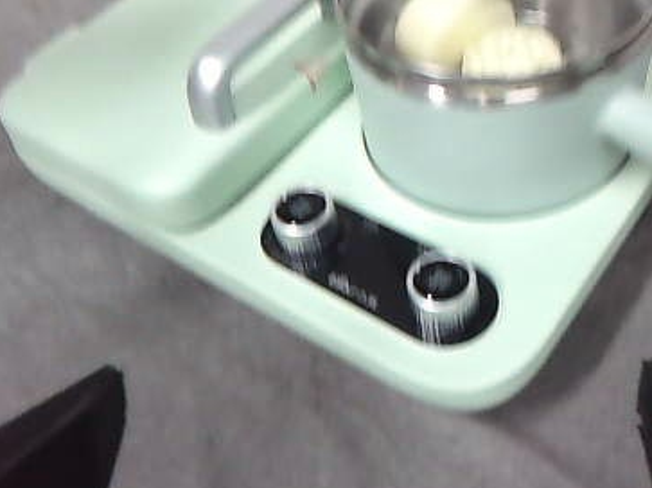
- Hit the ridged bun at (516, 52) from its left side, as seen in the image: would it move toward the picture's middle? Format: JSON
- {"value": "no"}
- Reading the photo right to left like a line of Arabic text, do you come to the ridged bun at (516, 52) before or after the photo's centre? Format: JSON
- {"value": "before"}
